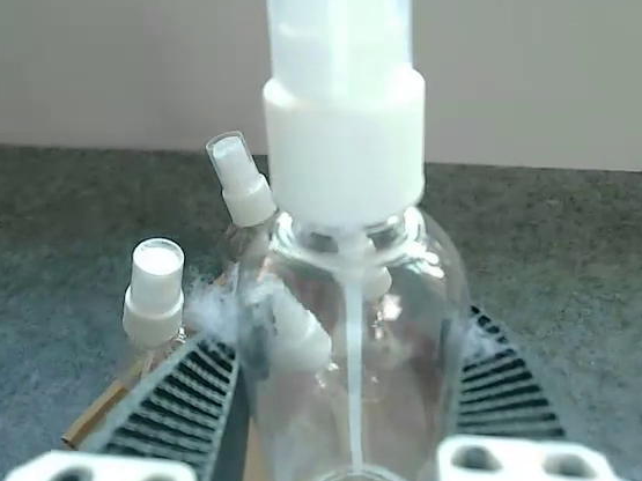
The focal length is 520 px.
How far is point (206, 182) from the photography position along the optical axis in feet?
1.382

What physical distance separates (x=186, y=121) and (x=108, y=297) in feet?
0.525

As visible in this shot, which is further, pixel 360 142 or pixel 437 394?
pixel 437 394

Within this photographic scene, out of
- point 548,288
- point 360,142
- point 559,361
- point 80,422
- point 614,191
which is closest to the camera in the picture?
point 360,142

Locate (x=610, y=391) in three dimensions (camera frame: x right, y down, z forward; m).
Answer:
(0.162, 0.085, 0.301)

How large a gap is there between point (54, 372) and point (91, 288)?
0.062m

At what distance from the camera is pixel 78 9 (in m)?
0.363

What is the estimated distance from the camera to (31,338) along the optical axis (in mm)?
327

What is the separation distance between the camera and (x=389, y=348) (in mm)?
82

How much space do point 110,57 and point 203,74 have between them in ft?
0.230

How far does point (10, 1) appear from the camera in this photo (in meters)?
0.362

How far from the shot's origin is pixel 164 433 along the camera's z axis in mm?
83

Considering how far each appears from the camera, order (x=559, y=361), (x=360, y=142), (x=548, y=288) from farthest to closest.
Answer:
(x=548, y=288)
(x=559, y=361)
(x=360, y=142)

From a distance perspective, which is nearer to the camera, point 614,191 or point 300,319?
point 300,319

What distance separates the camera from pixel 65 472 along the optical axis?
2.82 inches

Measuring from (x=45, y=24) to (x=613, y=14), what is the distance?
38.9 centimetres

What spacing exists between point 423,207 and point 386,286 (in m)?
0.328

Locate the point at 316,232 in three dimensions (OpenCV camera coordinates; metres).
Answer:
(-0.001, -0.001, 0.074)

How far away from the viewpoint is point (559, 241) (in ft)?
1.228

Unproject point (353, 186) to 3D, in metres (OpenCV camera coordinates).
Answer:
(0.004, -0.007, 0.068)

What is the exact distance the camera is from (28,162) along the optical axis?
0.441 m

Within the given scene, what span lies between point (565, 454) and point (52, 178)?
0.445 meters

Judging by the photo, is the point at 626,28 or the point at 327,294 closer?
the point at 327,294
